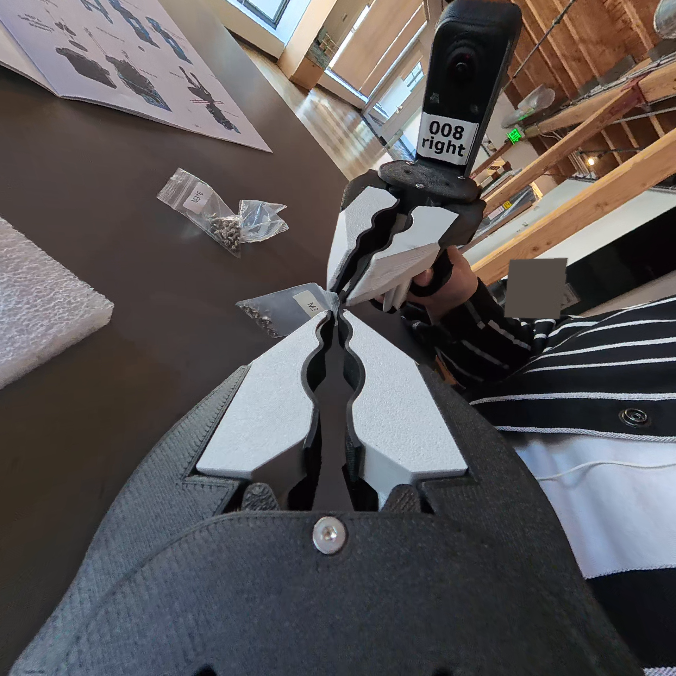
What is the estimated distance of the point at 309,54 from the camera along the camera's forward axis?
188.90 inches

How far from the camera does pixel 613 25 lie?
11.752 ft

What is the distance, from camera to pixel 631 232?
11.886 feet

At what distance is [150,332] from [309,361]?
3.60 inches

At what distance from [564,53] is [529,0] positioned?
2.943 feet

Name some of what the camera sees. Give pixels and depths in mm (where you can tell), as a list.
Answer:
- emptier clear bag (261, 221)
- dark table (110, 365): 120 mm
- printed sheet (128, 62): 232 mm

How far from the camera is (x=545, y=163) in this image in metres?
3.470

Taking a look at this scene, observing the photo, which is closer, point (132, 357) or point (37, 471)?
point (37, 471)

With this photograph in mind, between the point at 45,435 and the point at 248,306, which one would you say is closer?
the point at 45,435

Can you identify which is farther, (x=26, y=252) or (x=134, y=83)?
(x=134, y=83)

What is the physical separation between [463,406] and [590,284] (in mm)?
5364

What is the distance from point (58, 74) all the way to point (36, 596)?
26.7 cm

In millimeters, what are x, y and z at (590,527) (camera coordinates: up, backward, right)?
(-98, -147, 131)

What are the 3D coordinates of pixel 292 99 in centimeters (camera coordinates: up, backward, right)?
(365.6, -434.0, -70.3)

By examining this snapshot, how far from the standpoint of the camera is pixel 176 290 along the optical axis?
160mm

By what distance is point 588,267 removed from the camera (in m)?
3.945

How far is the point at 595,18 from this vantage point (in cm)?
360.2

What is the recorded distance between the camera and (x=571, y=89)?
4811 mm
